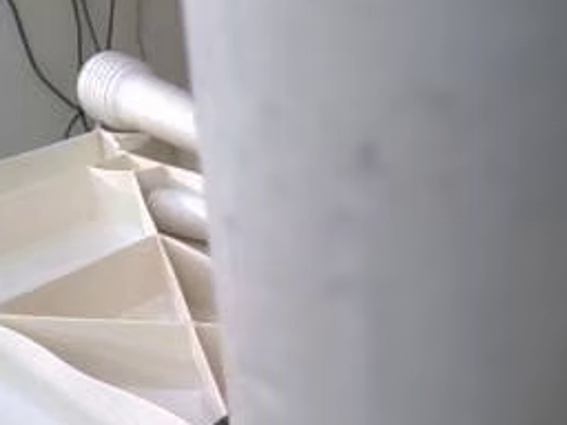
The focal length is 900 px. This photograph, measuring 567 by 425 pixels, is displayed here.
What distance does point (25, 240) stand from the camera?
41.2 centimetres

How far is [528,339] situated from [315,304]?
1.2 cm

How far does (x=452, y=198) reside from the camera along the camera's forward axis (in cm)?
4.6

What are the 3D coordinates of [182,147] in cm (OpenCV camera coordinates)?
(-5.0, -3.2, 47.4)

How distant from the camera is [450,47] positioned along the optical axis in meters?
0.043

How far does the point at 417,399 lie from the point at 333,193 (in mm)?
13

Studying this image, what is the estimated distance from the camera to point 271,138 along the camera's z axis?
0.051m

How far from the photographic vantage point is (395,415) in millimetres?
51

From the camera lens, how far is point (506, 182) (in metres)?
0.044

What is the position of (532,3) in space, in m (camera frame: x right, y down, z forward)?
(0.012, -0.010, 0.042)

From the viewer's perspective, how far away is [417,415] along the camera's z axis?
5.0 cm

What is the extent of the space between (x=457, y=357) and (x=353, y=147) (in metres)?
0.013

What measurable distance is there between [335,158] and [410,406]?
15mm

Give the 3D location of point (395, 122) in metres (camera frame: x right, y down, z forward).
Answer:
(0.006, -0.004, 0.046)

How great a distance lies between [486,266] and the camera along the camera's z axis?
46 mm

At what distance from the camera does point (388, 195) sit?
47 mm
